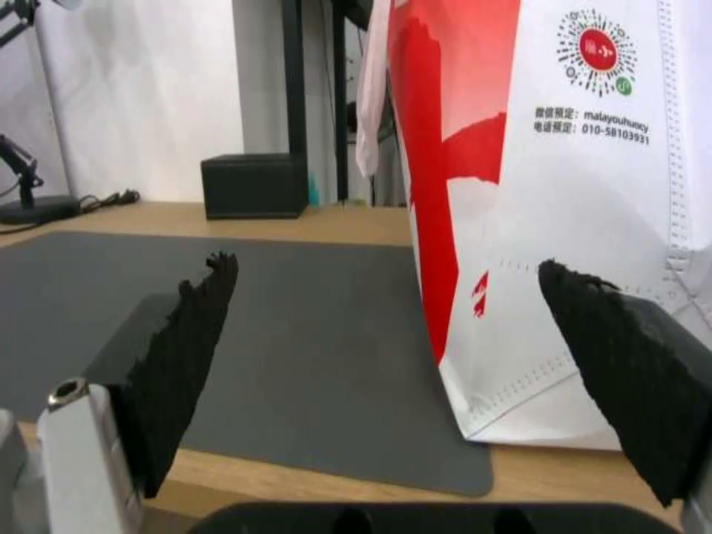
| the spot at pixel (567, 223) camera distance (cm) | 21 |
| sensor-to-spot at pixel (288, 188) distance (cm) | 74 |
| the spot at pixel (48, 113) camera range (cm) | 92 |
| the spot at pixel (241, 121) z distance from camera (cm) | 87 |
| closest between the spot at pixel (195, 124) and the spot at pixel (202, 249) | spot at pixel (202, 249) |
